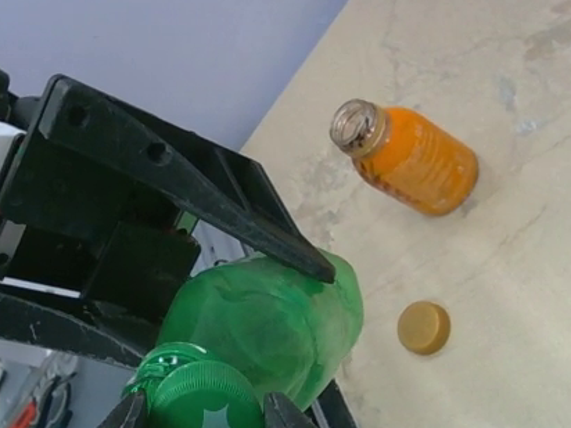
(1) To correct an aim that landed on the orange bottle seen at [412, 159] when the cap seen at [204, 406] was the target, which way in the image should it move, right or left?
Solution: left
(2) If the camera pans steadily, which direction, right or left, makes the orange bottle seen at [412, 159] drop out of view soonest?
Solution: left
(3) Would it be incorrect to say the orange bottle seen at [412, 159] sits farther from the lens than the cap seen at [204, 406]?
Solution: no
